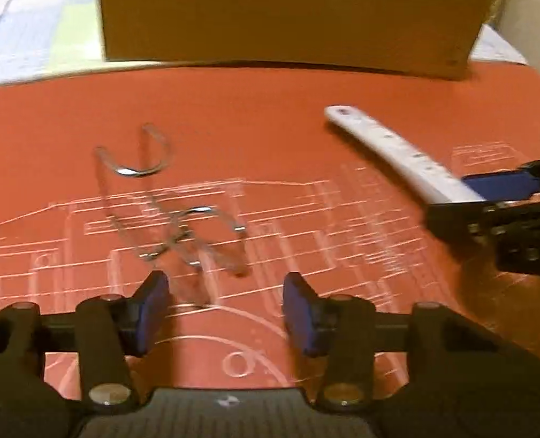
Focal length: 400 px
Prompt: Ranking the spot at (487, 198) and the spot at (76, 277) by distance from the camera, which comes out farther? Use a full sentence.
Response: Seen from the camera, of the spot at (487, 198) and the spot at (76, 277) the further one is the spot at (487, 198).

Prompt: What distance separates the spot at (141, 186) from the camera in mm? Use a full sentence.
Response: The distance between the camera and the spot at (141, 186) comes out to 210 mm.

Prompt: I need the actual distance from the spot at (141, 186) to the spot at (143, 207), not the on-screen one. Answer in mm. Use a full sentence.
Response: From the spot at (141, 186) to the spot at (143, 207) it is 15 mm.

Prompt: farther from camera: the spot at (301, 370) or the spot at (159, 213)? Use a full sentence.
Response: Measured from the camera, the farther of the spot at (301, 370) and the spot at (159, 213) is the spot at (159, 213).

Prompt: So how far away from us is the spot at (143, 207) in this picture in mm? Use a full sentence.
Response: Looking through the camera, the spot at (143, 207) is about 202 mm away.

